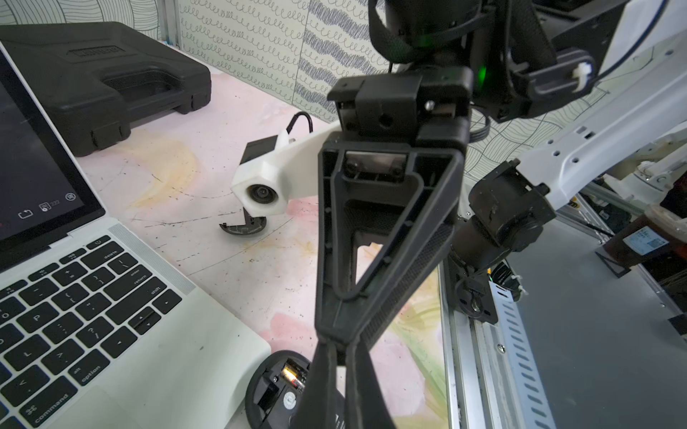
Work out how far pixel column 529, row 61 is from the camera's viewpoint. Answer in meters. 0.142
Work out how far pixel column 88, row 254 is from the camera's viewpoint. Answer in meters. 0.216
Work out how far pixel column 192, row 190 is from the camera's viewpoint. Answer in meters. 0.312
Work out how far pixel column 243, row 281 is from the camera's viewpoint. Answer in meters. 0.256
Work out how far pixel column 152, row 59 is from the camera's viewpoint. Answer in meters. 0.367
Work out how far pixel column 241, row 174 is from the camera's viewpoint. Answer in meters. 0.159
